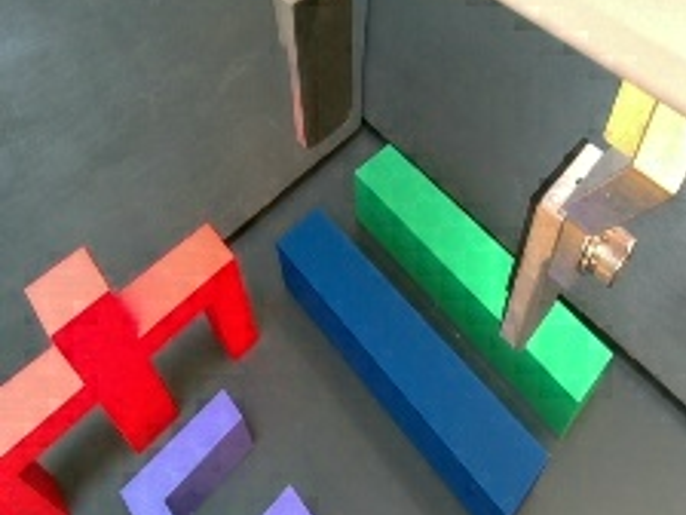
Q1. Which image half, right or left, should the arm drop a lid in so it is on the other side from the green bar?
A1. Left

Q2. Would lifting the green bar straight up in the picture leave it on the left side of the image?
A2. No

